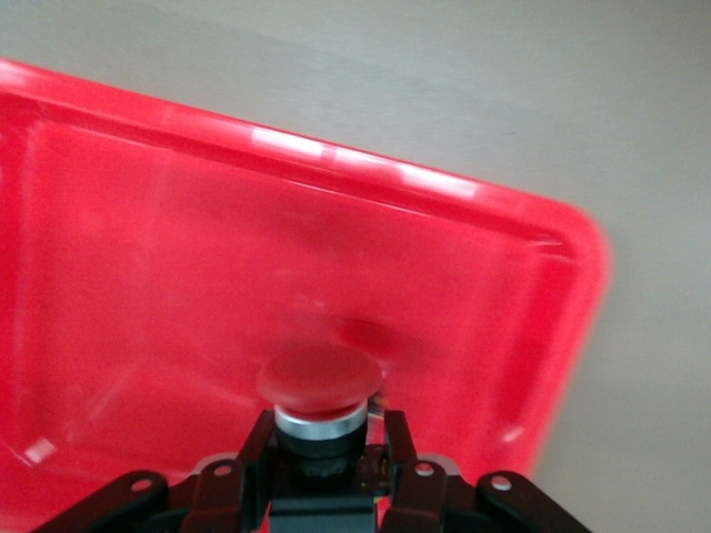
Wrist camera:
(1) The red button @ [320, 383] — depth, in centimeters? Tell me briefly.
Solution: Roughly 13.0 cm from the viewpoint.
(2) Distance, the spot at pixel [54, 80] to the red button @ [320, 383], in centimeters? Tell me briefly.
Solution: Close to 17.6 cm.
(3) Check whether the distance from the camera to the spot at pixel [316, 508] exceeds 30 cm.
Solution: No
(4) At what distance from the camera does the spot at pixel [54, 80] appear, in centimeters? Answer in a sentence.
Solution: Its depth is about 18.4 cm.
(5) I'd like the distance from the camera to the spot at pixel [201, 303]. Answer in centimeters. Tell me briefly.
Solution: Roughly 24.7 cm.
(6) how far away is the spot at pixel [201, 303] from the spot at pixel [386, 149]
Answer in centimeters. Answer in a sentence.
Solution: They're about 13.5 cm apart.
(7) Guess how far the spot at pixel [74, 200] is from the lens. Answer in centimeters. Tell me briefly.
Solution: Looks like 23.1 cm.
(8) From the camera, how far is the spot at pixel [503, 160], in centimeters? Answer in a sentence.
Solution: That's 22.9 cm.
